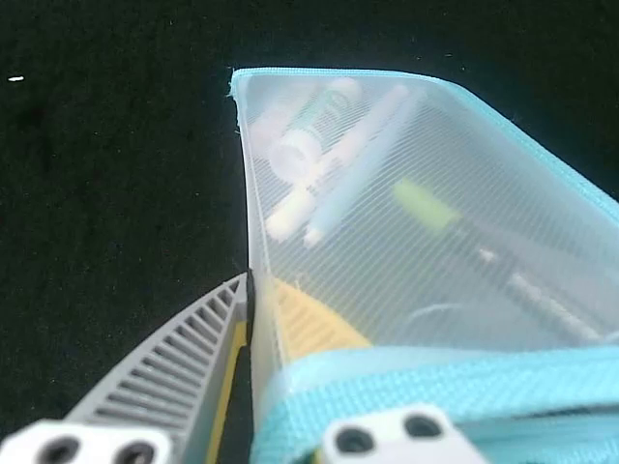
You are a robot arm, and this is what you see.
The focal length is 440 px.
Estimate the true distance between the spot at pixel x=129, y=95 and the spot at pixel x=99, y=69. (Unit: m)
The distance is about 0.022 m.
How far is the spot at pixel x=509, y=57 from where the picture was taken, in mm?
About 261 mm from the camera.
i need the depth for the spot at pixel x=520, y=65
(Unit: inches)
Maybe 10.3 in.
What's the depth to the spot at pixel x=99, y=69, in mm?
Close to 242 mm.
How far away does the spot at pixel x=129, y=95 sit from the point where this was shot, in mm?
It's 241 mm away.
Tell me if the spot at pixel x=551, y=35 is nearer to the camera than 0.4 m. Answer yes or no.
yes
